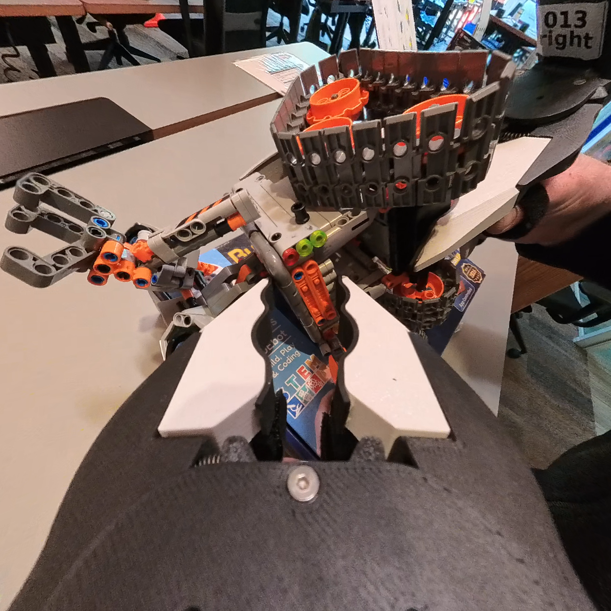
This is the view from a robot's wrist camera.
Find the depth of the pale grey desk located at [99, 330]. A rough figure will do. 23 centimetres
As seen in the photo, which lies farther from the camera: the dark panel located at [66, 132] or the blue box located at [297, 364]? the dark panel
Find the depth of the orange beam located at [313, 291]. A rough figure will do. 14 centimetres
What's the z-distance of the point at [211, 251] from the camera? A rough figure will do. 24 centimetres
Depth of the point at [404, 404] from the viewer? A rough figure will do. 7 centimetres
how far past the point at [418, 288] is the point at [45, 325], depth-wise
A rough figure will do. 4 centimetres
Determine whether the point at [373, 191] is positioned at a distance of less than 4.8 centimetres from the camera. no
